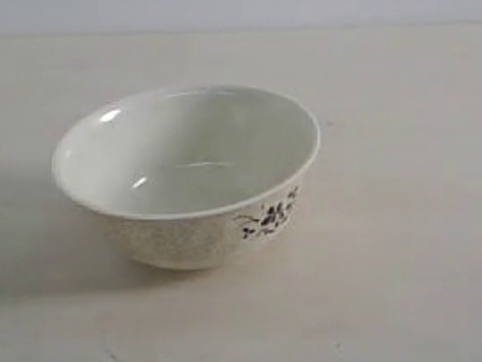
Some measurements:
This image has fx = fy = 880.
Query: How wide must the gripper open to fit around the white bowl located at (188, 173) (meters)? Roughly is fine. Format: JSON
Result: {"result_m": 0.11}
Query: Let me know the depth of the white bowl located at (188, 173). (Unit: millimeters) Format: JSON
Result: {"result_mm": 473}
